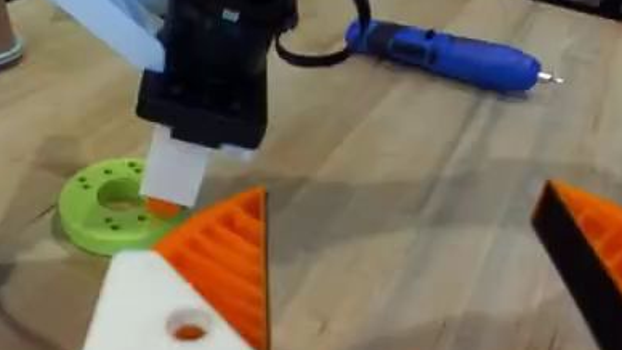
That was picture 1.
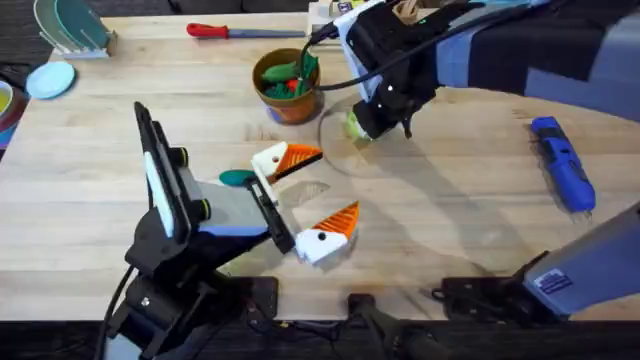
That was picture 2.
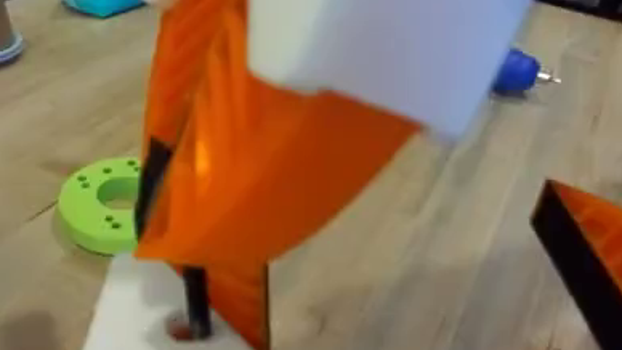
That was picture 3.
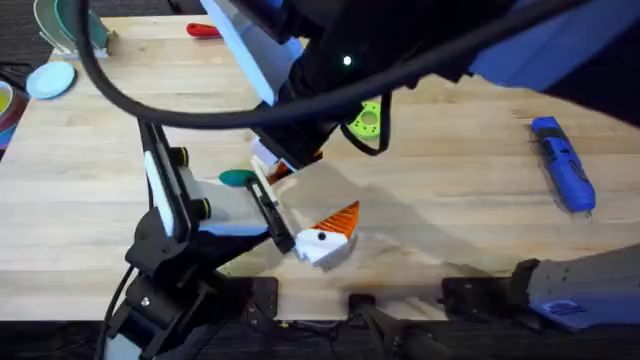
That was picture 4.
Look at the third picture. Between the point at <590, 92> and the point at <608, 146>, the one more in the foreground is the point at <608, 146>.
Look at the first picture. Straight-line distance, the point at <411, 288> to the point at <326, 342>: 0.078 metres.
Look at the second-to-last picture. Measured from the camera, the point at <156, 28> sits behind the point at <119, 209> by 0.249 metres.
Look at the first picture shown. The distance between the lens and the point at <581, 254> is 0.154 metres.
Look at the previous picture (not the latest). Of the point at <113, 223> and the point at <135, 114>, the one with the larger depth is the point at <135, 114>.
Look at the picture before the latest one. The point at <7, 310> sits 0.329 metres from the camera.
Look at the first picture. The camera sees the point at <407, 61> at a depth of 0.648 metres.
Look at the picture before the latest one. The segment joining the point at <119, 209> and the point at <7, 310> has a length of 0.104 metres.
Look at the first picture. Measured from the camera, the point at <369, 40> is 0.653 metres away.
